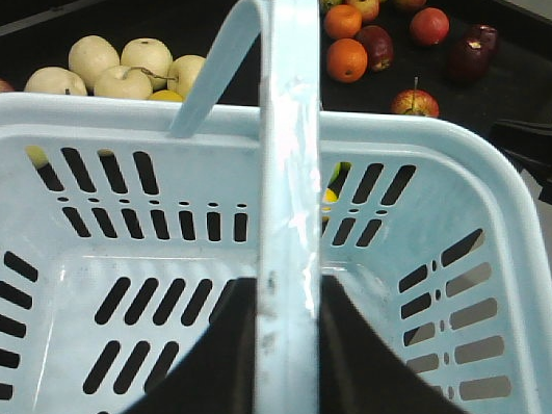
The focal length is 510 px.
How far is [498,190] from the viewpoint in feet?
0.76

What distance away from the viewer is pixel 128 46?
0.80 m

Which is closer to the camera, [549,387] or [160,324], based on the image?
[549,387]

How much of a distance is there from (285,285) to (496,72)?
107.0cm

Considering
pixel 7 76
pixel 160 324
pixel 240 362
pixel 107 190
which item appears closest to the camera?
pixel 240 362

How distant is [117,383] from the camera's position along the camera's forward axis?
321 mm

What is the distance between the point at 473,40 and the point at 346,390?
1005 mm

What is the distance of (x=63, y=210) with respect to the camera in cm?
30.1

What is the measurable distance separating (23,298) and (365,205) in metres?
0.21

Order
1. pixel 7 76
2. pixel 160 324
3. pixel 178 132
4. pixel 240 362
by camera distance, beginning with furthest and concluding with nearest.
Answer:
pixel 7 76 > pixel 160 324 > pixel 178 132 > pixel 240 362

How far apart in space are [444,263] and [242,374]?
0.733 feet

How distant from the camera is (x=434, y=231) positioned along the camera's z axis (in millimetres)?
275

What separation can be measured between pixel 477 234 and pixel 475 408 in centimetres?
7.8

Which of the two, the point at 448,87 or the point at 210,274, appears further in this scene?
the point at 448,87

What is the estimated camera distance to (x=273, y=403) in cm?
9.6

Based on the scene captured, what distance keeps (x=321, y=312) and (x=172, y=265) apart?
26.4 centimetres

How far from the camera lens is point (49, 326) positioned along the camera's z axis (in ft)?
1.07

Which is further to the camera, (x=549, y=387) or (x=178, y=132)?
(x=178, y=132)

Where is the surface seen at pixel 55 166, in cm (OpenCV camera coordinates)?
(-11.1, -2.0, 26.2)

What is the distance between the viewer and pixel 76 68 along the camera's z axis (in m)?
0.78

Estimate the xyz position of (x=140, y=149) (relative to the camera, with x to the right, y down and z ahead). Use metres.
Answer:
(-0.065, -0.028, 0.249)

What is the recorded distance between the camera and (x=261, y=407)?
0.10 m

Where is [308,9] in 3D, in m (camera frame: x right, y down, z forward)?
(0.008, -0.050, 0.129)
